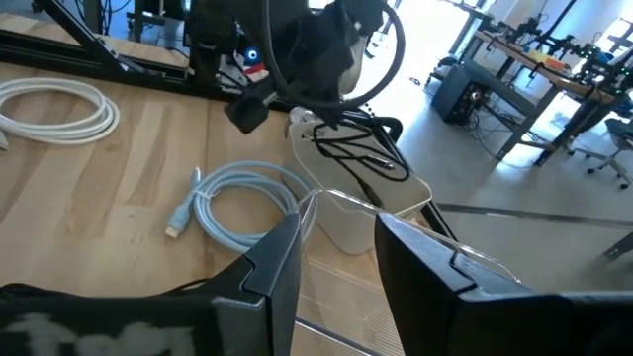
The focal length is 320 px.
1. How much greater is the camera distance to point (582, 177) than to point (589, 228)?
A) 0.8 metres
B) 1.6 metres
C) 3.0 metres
A
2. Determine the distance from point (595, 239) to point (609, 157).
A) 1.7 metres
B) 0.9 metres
A
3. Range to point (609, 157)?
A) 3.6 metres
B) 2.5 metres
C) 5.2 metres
A
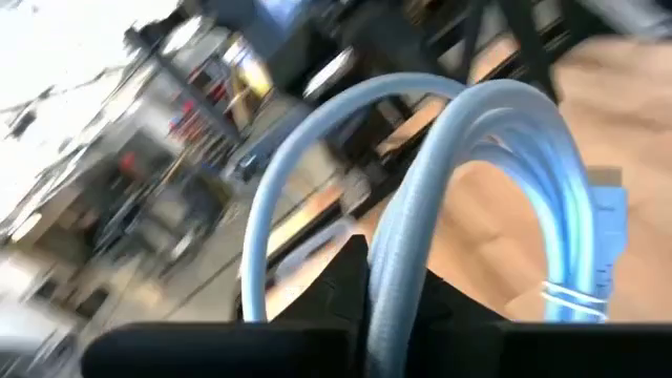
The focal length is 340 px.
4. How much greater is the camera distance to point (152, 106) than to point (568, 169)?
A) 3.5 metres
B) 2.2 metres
A
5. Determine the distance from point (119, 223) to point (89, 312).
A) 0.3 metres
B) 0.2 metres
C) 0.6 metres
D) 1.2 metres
D
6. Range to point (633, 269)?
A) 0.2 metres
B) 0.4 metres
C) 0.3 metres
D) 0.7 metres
C
